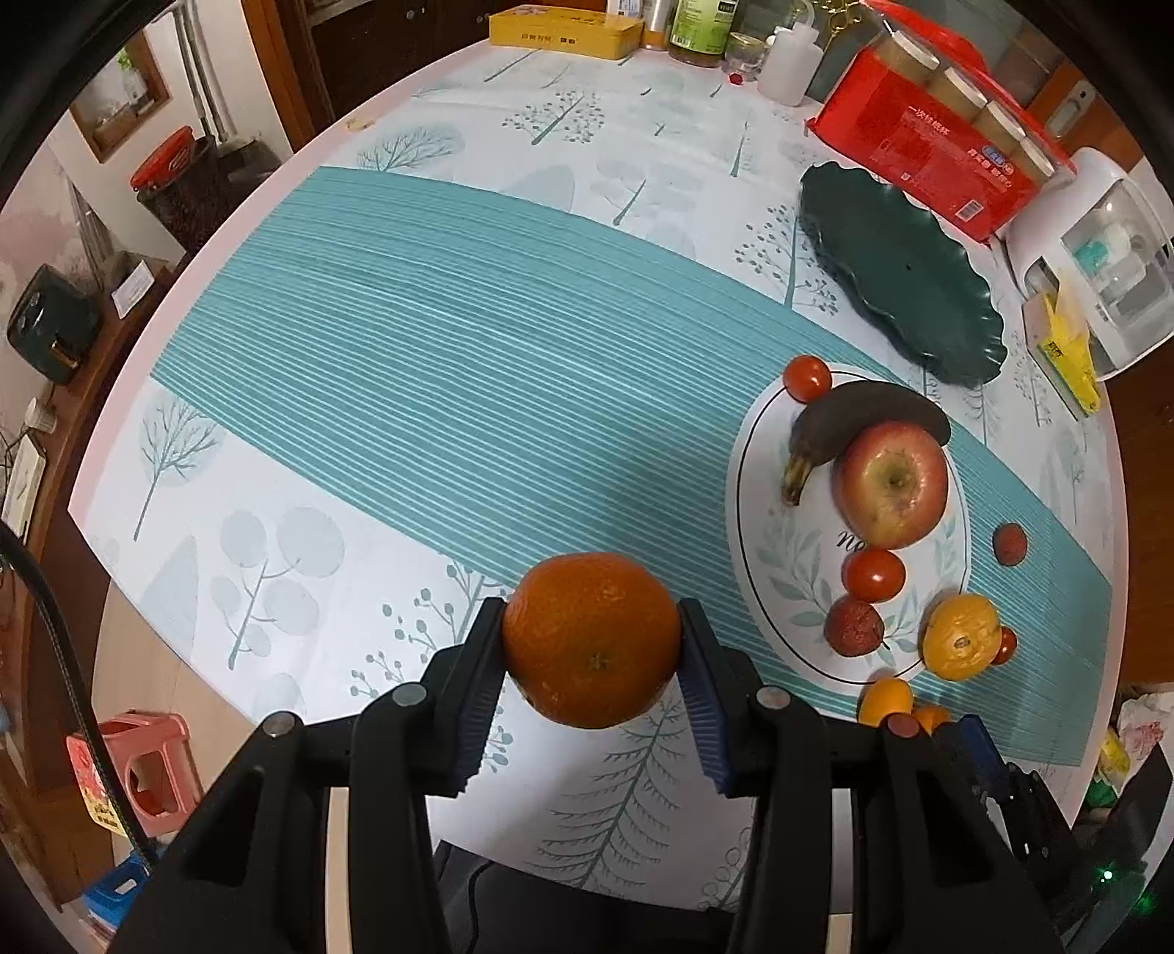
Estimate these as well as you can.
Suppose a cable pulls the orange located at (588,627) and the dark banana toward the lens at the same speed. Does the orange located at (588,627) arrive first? yes
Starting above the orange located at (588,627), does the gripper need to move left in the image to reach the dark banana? no
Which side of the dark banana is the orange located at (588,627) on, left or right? left
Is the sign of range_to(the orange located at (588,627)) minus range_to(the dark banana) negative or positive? negative
